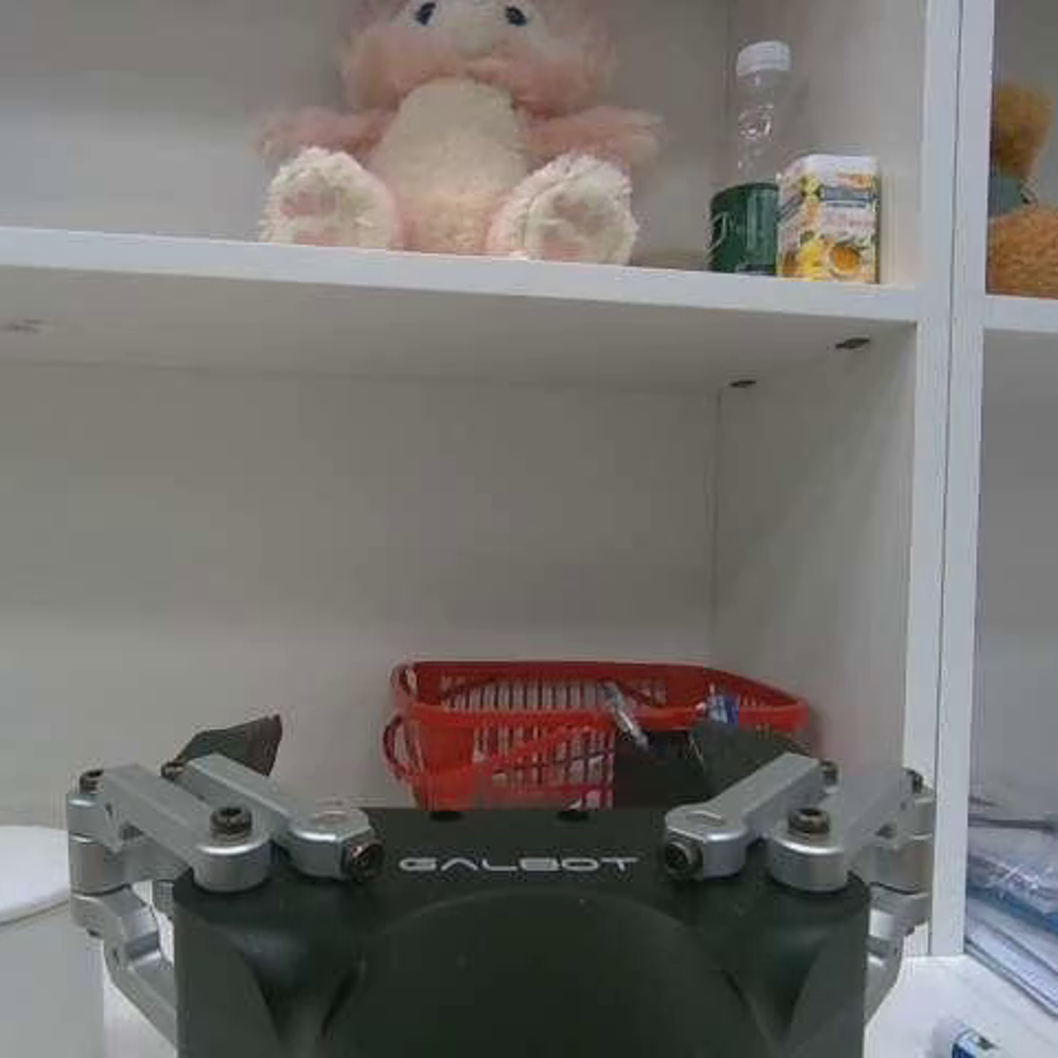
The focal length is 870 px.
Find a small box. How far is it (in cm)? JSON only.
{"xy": [832, 197], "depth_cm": 46.5}
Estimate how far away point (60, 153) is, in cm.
61.4
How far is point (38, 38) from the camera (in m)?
0.611
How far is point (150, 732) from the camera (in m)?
0.624
